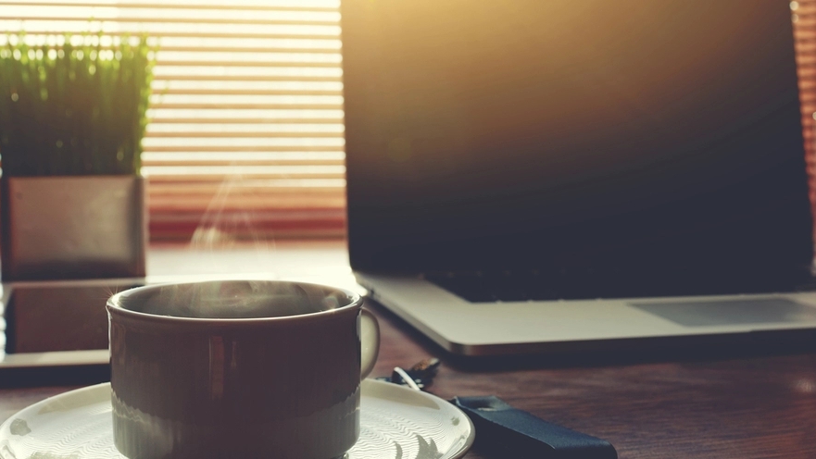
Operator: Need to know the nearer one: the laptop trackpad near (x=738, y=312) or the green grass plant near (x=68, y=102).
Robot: the laptop trackpad
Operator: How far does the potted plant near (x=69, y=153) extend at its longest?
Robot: around 6.3 inches
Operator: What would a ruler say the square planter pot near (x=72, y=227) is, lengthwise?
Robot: around 3.9 inches
